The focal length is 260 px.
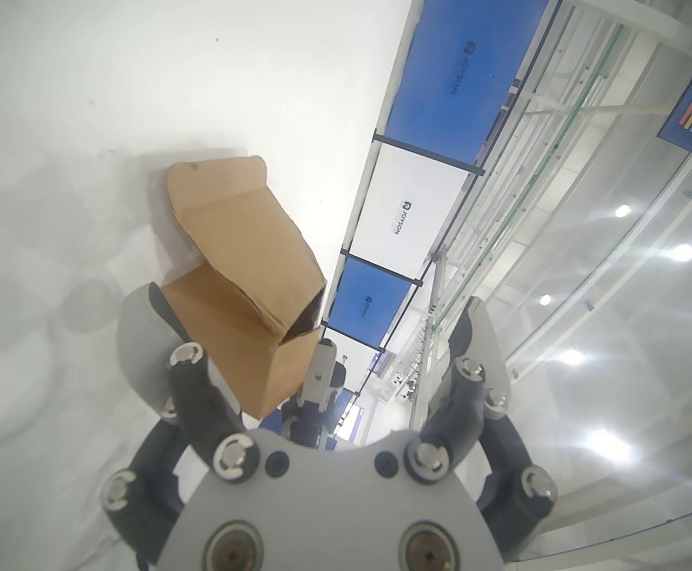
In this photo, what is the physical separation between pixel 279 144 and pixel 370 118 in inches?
10.03

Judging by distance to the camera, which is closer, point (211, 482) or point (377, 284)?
point (211, 482)

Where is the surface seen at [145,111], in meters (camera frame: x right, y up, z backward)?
(-0.080, 0.073, -0.103)

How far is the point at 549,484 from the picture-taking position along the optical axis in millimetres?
65

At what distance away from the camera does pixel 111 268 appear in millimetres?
119

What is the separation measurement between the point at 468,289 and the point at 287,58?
681.0 centimetres

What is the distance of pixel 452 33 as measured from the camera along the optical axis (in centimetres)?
219.7

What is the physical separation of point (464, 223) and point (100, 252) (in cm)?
687.2

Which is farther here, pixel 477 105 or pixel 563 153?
pixel 563 153

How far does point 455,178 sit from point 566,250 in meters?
3.481

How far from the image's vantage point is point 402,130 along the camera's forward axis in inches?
106.96

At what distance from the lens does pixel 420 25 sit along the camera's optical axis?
2.270 meters

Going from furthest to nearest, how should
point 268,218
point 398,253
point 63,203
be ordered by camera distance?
point 398,253, point 268,218, point 63,203

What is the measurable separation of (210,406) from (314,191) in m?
0.282

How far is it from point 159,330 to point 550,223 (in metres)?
6.525

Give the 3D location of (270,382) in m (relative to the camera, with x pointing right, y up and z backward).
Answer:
(-0.041, -0.061, -0.161)

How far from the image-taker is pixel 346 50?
23.3cm

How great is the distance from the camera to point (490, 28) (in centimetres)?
206.6

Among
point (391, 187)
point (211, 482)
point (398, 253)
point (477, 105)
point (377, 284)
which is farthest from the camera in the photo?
point (377, 284)

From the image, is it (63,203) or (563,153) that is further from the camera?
(563,153)

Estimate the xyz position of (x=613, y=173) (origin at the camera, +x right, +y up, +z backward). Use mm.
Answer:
(4289, 1720, -3650)

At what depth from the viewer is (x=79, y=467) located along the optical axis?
0.141m

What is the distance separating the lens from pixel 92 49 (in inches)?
2.99
